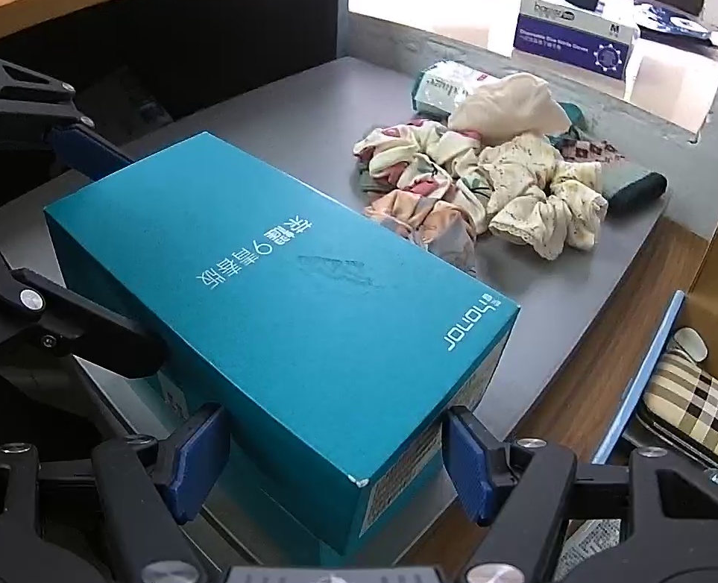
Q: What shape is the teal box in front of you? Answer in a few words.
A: A rectangular box
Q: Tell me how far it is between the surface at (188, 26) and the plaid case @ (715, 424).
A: Best guess: 836 mm.
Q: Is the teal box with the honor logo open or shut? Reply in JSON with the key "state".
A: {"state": "shut"}
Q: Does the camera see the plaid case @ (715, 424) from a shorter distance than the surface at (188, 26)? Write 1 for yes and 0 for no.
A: 1
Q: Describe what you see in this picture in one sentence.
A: A teal Honor phone box sits between black and blue gripper fingers above a grey surface, with a pile of crumpled patterned fabric items behind it and a plaid item in an open box at the right.
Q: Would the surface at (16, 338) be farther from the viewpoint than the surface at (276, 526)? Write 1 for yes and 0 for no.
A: 0
